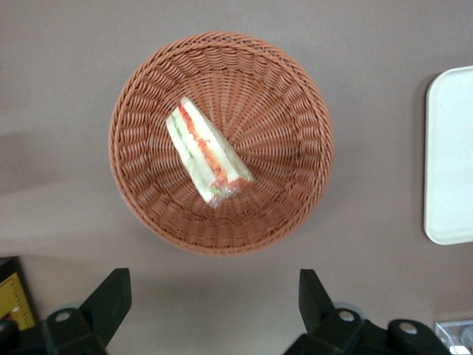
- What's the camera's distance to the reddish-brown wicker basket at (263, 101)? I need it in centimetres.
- It's 40 centimetres away.
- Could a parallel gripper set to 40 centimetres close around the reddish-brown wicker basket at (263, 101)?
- yes
